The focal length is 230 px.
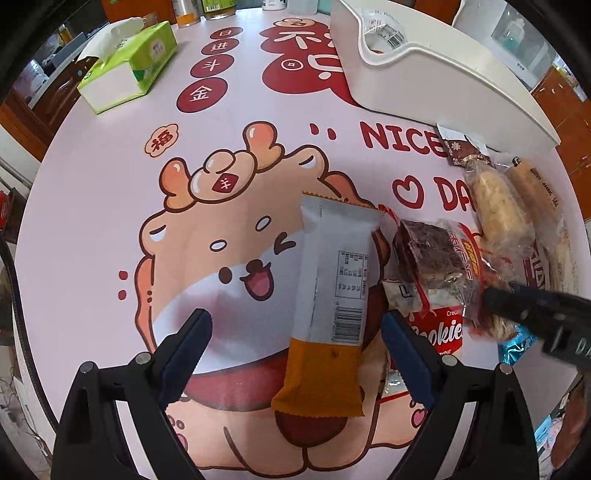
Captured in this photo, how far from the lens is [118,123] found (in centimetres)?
17.0

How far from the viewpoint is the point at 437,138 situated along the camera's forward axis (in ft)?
0.574

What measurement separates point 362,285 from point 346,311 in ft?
0.054

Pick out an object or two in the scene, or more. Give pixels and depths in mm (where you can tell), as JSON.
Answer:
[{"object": "white-and-orange snack bar", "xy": [328, 306], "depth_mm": 115}, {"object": "Cookie pack", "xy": [439, 328], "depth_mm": 114}, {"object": "white bin", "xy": [443, 70]}, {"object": "brown brownie packet", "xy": [432, 254], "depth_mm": 110}, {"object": "green tissue box", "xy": [129, 66]}]

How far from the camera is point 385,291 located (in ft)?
0.413

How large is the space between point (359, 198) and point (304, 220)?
1.87 inches

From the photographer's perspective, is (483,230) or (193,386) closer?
(193,386)

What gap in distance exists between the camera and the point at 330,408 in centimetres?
10.3

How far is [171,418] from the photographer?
0.107m

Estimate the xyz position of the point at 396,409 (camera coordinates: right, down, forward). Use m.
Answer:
(0.069, 0.108, 0.115)

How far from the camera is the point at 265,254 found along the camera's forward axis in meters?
0.139

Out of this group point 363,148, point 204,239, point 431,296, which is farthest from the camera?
point 363,148

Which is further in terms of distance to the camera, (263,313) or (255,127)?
(255,127)

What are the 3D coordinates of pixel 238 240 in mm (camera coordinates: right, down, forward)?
(-35, -6, 140)

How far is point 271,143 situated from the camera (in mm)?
161

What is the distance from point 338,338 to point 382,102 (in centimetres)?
19.2

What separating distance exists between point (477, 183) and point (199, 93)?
280mm

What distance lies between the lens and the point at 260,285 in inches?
5.27
